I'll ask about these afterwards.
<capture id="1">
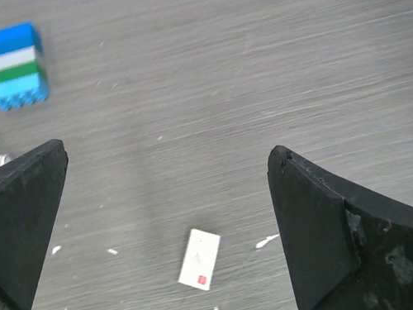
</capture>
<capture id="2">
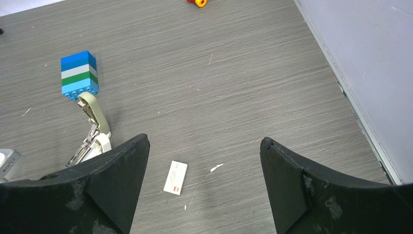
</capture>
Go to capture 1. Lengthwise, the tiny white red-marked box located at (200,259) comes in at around 0.06 m.
